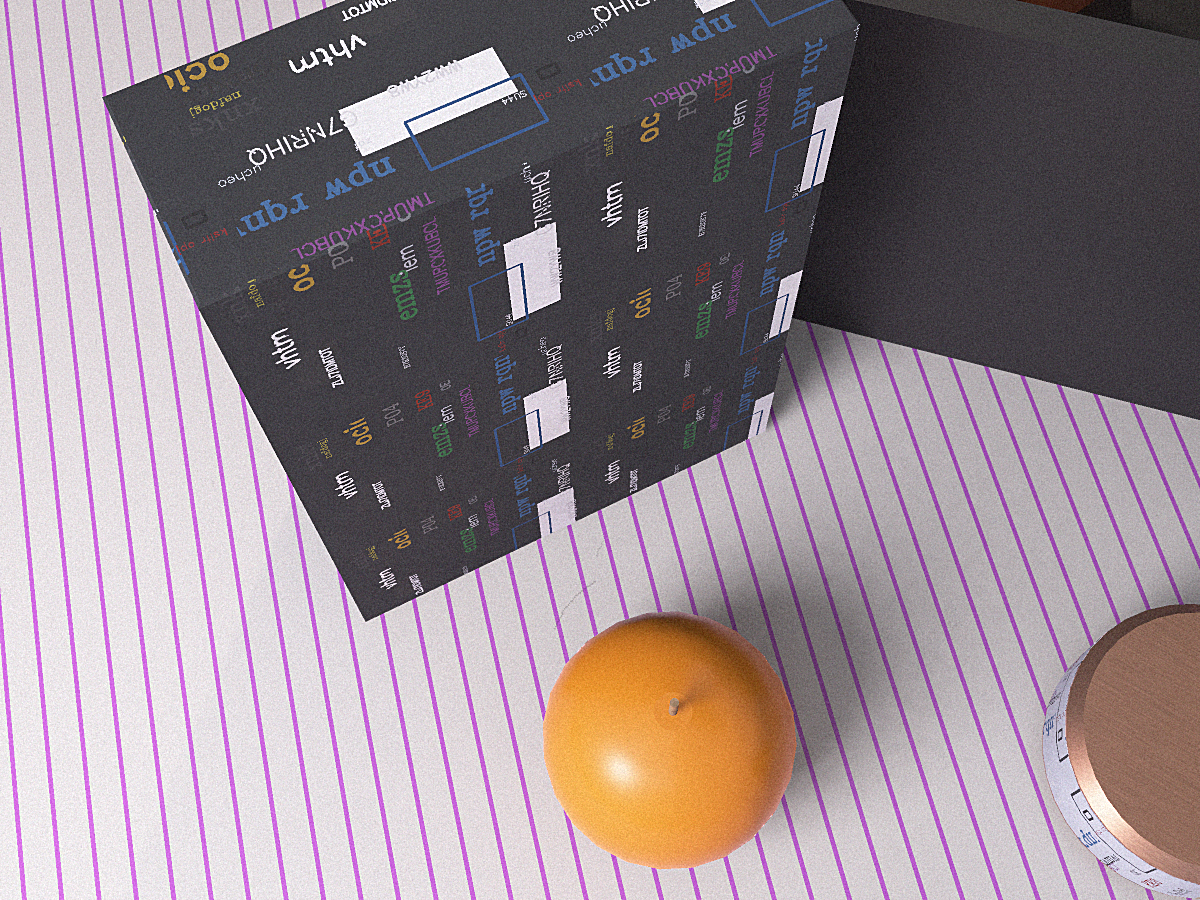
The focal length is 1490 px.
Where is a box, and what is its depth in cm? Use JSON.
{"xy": [494, 251], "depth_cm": 32.8}
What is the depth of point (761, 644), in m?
0.489
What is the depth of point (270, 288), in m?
0.299
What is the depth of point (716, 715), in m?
0.412
